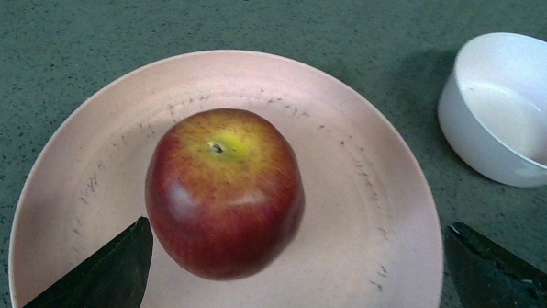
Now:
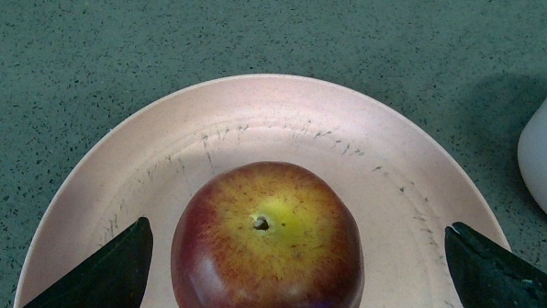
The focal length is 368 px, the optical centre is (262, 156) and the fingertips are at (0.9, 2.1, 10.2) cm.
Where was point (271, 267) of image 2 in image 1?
[224, 176]
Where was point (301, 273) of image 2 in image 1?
[247, 179]
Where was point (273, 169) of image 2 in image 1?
[226, 111]
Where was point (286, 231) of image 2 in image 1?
[236, 153]
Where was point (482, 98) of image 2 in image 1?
[410, 70]
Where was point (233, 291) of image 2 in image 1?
[194, 195]
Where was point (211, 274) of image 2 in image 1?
[177, 184]
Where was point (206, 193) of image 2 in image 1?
[172, 130]
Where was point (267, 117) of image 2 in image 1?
[225, 88]
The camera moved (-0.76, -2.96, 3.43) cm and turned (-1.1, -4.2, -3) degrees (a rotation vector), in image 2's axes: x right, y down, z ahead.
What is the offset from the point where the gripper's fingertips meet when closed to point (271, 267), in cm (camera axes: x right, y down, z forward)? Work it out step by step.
In image 1: (224, 176)
Lens distortion: small
Corrected for the turn = (224, 176) rotated by (1.1, 4.2, 3) degrees = (250, 168)
Parallax in y = 168 − 267 = -99 px
Pixels from centre = 168 − 156 = 12 px
Depth = (focal length × move down − pixels from centre × move ahead) ÷ parallax = (368 × (-2.96) − 12 × 3.43) ÷ (-99) = (-1089.28 − 41.16) ÷ (-99) = -1130.44 ÷ (-99) = 11.4 cm
Right of the camera = (x − centre x) × depth ÷ focal length = (271 − 262) × 11.4 ÷ 368 = 0.3 cm
Down from the camera = (y − centre y) × depth ÷ focal length = (267 − 156) × 11.4 ÷ 368 = 3.4 cm
Offset = (right, down, depth) − fingertips = (0.3, 3.4, 11.4) − (0.9, 2.1, 10.2) = (-0.6, 1.3, 1.2) cm
Between the fingers? maybe
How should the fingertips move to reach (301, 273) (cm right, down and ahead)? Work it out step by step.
In image 1: (247, 179)
Lens distortion: small
Corrected for the turn = (247, 179) rotated by (1.1, 4.2, 3) degrees = (273, 172)
Parallax in y = 172 − 273 = -101 px
Pixels from centre = 172 − 156 = 16 px
Depth = (focal length × move down − pixels from centre × move ahead) ÷ parallax = (368 × (-2.96) − 16 × 3.43) ÷ (-101) = (-1089.28 − 54.88) ÷ (-101) = -1144.16 ÷ (-101) = 11.3 cm
Right of the camera = (x − centre x) × depth ÷ focal length = (301 − 262) × 11.3 ÷ 368 = 1.2 cm
Down from the camera = (y − centre y) × depth ÷ focal length = (273 − 156) × 11.3 ÷ 368 = 3.6 cm
Offset = (right, down, depth) − fingertips = (1.2, 3.6, 11.3) − (0.9, 2.1, 10.2) = (0.3, 1.5, 1.1) cm
Between the fingers? no
